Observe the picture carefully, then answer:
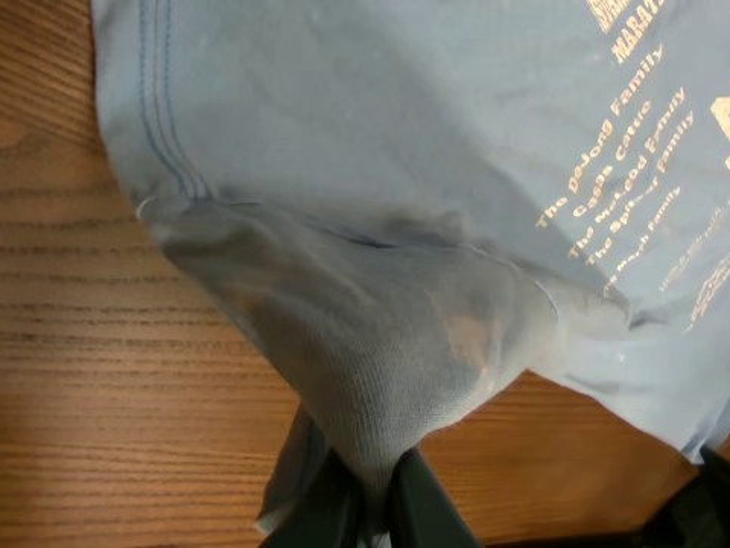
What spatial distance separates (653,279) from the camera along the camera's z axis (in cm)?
34.8

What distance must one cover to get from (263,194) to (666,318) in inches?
13.29

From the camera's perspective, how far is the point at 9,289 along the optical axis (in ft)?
0.567

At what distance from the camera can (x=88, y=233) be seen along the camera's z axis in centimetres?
17.6

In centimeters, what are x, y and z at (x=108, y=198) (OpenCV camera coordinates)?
(-8.9, -2.6, 17.4)

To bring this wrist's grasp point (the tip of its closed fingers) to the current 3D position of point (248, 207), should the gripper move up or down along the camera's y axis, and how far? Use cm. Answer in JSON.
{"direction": "up", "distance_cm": 6.0}

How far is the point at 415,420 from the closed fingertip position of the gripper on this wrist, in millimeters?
10

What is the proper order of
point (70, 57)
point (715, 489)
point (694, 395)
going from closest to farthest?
point (70, 57) → point (694, 395) → point (715, 489)

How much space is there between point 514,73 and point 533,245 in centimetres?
9.8

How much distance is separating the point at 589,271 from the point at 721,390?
29.7cm

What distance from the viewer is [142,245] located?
186 millimetres

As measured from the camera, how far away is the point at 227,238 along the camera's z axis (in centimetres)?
18.8

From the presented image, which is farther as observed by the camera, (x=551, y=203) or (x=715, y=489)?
(x=715, y=489)

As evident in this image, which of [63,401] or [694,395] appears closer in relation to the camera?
[63,401]

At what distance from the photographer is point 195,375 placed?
219mm

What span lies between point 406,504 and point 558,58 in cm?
22.6

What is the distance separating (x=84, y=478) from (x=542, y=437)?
305 millimetres

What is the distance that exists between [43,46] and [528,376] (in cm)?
30.7

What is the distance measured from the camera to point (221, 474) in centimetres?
25.1

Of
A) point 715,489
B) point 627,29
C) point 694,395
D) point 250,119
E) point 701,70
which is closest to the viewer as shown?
point 250,119

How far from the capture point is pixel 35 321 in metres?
0.181

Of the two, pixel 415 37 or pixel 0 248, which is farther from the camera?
pixel 415 37

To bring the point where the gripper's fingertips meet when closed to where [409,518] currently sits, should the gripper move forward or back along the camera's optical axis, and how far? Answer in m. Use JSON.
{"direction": "back", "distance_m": 0.035}

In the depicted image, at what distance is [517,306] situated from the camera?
0.288 meters

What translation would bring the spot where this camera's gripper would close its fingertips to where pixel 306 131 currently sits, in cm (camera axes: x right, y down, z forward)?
(-2.4, -9.0, 9.9)

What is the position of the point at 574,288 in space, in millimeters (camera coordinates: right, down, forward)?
(134, 9, 312)

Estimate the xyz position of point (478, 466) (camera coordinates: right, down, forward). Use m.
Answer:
(0.082, 0.139, 0.353)
